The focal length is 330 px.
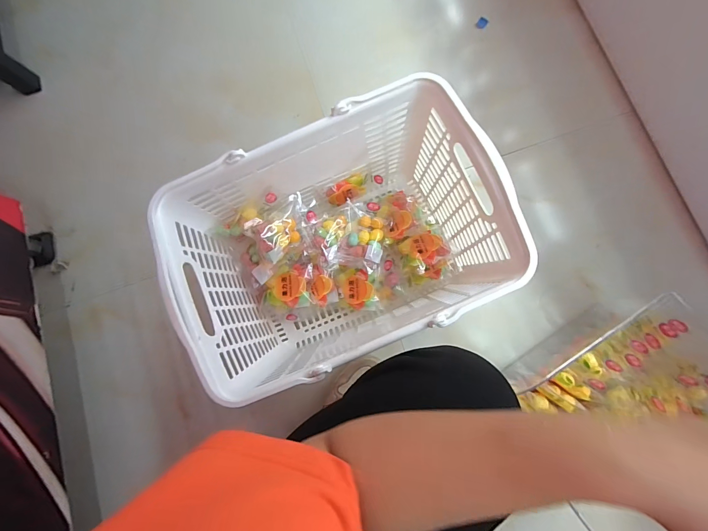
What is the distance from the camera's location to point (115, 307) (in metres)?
0.670

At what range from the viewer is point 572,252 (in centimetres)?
61.4

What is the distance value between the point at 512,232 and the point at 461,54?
46.7 centimetres

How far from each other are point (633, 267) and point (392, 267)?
1.372 feet

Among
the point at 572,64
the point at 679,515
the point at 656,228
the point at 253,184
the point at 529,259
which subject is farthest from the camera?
the point at 572,64

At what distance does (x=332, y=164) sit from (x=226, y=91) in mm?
335

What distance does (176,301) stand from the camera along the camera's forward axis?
1.398 feet

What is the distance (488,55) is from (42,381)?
991 millimetres

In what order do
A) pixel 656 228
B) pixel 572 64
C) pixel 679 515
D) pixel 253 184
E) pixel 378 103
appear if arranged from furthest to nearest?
pixel 572 64, pixel 656 228, pixel 253 184, pixel 378 103, pixel 679 515

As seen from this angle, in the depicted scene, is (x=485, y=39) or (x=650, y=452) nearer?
(x=650, y=452)

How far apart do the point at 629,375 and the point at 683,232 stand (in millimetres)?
284

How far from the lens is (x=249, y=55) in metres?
0.702

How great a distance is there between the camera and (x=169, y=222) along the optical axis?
18.07 inches

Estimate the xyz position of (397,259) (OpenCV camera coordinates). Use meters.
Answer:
(0.076, -0.010, 0.580)

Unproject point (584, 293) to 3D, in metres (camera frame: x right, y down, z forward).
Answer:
(0.410, 0.049, 0.595)

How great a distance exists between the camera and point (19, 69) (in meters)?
0.690

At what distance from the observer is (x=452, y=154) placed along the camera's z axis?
1.545 feet

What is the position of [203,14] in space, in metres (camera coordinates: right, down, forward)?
(-0.327, -0.543, 0.722)

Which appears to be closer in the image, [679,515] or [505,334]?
[679,515]

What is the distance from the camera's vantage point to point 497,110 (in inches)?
26.40

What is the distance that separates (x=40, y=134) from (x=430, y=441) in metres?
0.992

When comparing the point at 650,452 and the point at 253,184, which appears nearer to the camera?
the point at 650,452

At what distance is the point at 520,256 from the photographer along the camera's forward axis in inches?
15.99
